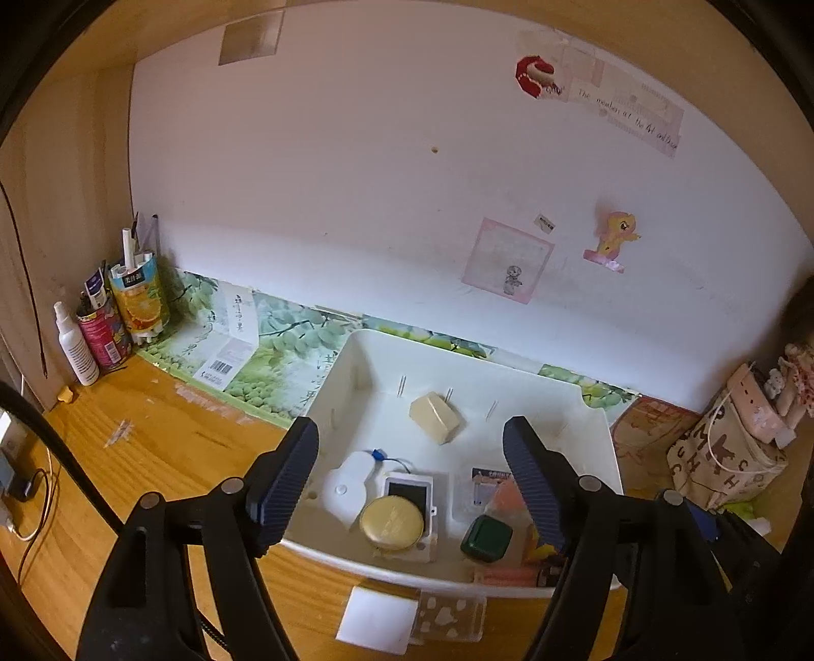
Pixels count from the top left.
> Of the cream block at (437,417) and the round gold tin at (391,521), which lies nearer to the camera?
That's the round gold tin.
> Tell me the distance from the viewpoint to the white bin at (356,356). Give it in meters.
I'd say 0.369 m.
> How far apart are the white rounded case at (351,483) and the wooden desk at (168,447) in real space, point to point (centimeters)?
They're about 22.6 cm apart.
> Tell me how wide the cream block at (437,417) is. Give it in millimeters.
I'd estimate 62 mm.
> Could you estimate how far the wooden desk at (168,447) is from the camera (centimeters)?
It's about 27.1 cm away.
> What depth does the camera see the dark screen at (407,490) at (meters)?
I'd say 0.280 m.
